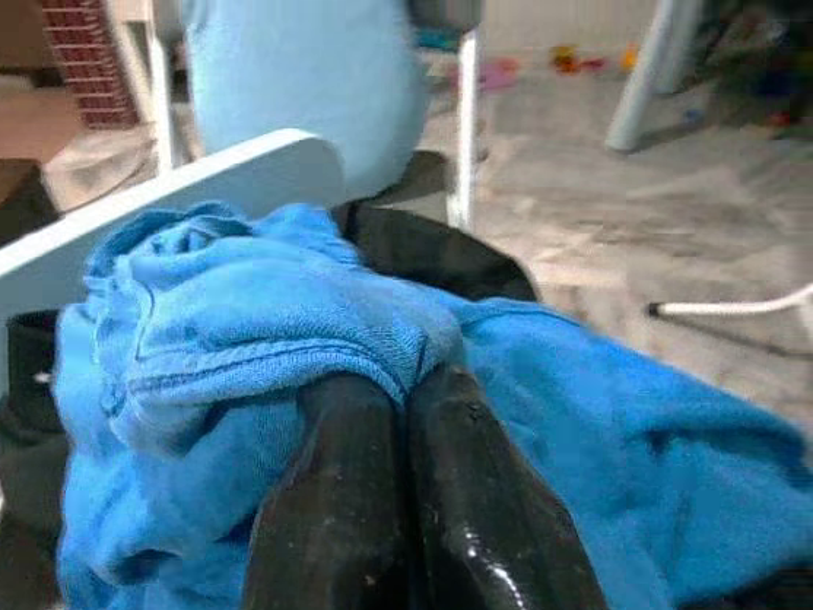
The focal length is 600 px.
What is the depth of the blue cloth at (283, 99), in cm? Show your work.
Actual size ≈ 29.3 cm
Edge pixels: (193, 99), (426, 99)
Apparent size = 426 - 193 = 233 px
Depth = focal length · actual size / apparent size = 600 · 29.3 / 233 = 75.5 cm
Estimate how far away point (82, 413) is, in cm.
19.6
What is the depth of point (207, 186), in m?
0.396
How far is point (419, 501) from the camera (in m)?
0.069
